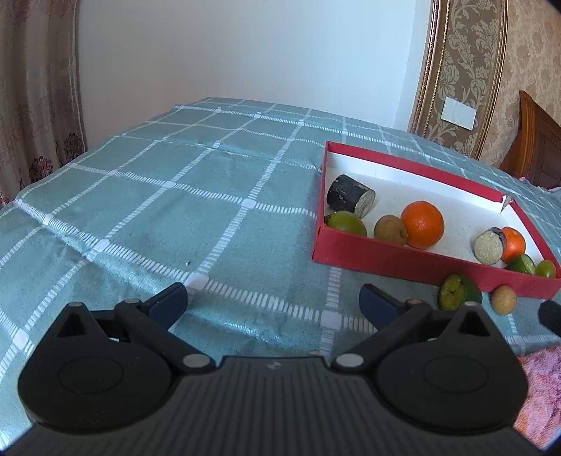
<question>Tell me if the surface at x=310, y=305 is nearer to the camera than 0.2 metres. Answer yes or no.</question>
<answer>yes</answer>
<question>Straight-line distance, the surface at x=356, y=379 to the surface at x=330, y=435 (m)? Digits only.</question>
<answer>0.019</answer>
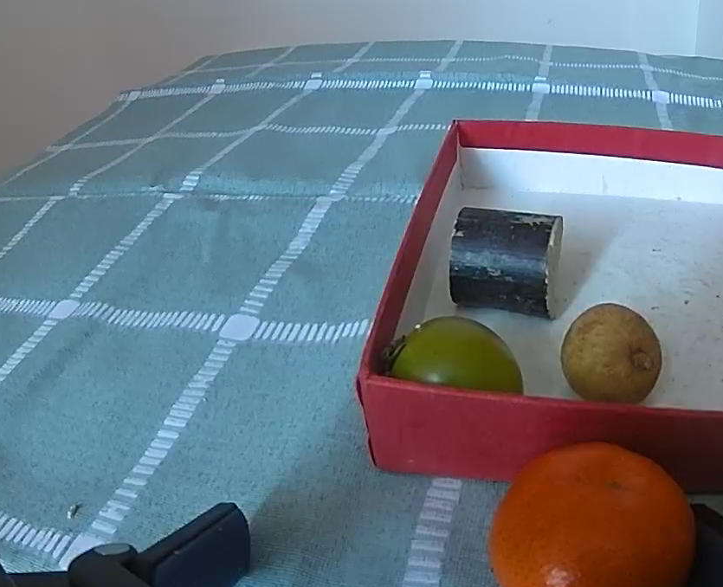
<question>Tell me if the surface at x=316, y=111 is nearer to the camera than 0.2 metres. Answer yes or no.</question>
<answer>no</answer>
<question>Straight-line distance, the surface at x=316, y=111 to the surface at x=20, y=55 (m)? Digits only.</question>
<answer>0.619</answer>
